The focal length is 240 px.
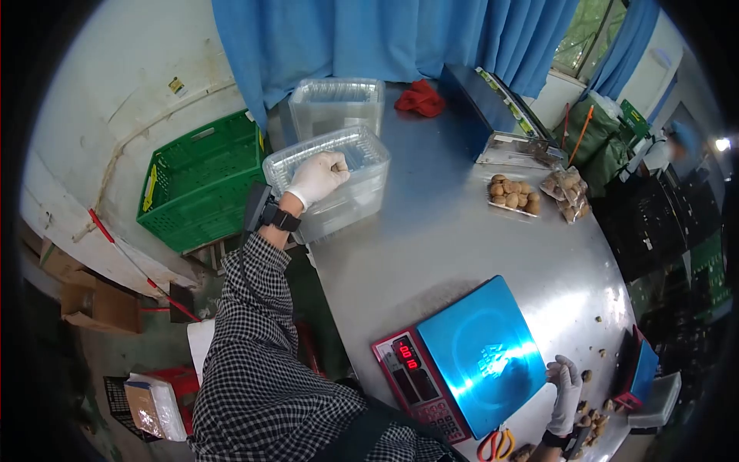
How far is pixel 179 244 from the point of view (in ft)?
2.437

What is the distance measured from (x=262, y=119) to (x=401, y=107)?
0.539 m

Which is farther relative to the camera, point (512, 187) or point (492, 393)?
point (512, 187)

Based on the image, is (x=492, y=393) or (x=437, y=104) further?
(x=437, y=104)

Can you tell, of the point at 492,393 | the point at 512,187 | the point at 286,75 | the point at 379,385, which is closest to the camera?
the point at 492,393

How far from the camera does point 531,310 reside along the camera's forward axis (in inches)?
21.42

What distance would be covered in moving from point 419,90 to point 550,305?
0.877m

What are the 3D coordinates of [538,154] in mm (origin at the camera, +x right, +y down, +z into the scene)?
(603, -300, 718)

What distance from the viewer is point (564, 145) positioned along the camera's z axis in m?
1.586

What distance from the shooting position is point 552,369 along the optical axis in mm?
299

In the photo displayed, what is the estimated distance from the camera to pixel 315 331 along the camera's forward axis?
1.146 meters

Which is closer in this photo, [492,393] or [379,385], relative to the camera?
[492,393]

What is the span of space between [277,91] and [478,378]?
115.0cm

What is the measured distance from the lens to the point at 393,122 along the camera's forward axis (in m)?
0.821

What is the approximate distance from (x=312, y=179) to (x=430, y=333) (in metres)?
0.329

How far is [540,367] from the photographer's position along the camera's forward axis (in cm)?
36.8

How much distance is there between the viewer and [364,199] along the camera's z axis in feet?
1.648

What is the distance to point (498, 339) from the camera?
1.291ft

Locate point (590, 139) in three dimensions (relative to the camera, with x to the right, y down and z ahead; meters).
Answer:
(1.745, -0.775, 1.260)

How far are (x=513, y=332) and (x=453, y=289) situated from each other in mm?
191

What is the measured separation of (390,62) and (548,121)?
5.448 feet

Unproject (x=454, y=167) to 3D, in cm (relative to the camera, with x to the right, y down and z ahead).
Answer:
(25.4, -22.4, 76.8)

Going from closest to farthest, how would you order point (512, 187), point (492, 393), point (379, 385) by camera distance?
point (492, 393) < point (379, 385) < point (512, 187)
